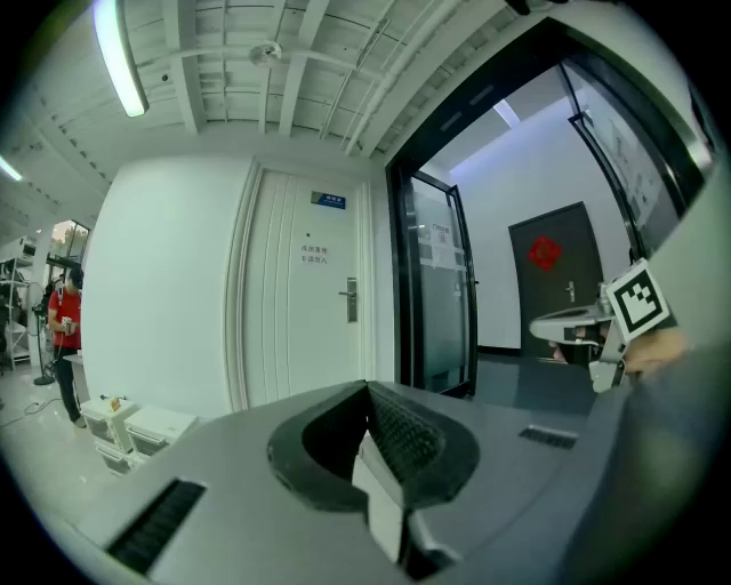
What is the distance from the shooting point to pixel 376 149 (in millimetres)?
1681

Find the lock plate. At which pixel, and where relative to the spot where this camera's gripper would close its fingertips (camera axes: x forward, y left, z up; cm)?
[351, 301], offset (120.0, 12.6, -0.9)

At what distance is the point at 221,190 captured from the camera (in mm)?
928

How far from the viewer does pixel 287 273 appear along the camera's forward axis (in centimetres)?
113.6

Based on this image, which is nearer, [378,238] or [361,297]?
[361,297]

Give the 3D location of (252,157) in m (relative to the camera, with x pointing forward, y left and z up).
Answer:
(1.055, 0.945, 1.133)

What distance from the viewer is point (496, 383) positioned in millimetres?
2340

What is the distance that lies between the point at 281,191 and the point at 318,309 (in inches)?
38.98

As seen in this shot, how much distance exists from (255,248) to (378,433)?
4.292 feet

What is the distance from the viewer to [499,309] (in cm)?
315.8

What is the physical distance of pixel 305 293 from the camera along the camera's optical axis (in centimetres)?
117.3

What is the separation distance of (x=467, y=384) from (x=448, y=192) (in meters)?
2.160

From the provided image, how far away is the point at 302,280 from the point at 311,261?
0.162m

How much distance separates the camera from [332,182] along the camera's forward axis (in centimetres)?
138.5

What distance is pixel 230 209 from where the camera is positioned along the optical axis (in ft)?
3.130

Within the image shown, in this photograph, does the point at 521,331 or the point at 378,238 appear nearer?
the point at 378,238

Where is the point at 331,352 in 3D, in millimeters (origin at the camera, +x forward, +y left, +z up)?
(1193, 251, -431)

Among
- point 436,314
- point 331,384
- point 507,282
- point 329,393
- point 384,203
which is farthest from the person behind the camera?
point 507,282
